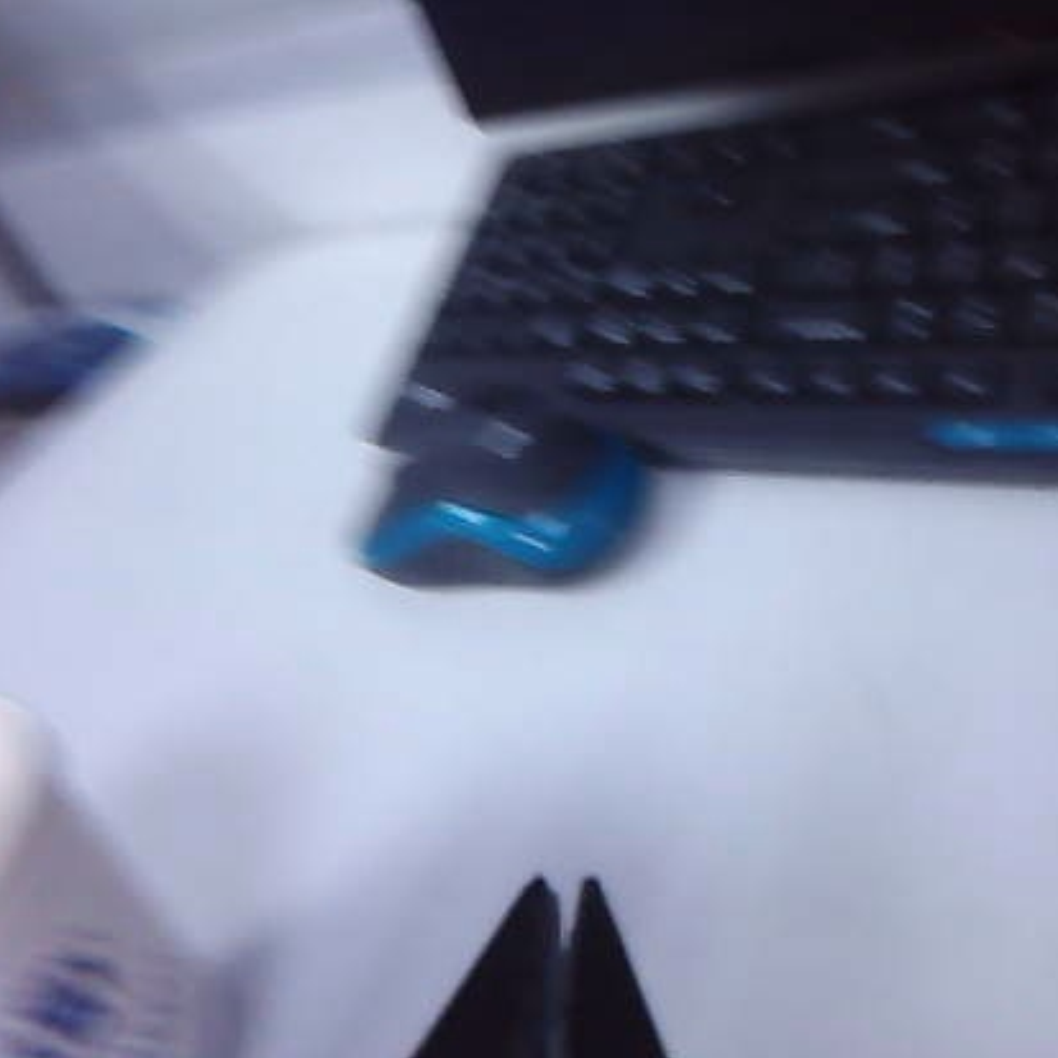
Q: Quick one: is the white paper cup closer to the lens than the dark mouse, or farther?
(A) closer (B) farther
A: A
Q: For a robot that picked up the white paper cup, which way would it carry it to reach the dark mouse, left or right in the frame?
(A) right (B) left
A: A
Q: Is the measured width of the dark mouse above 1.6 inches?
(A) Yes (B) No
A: A
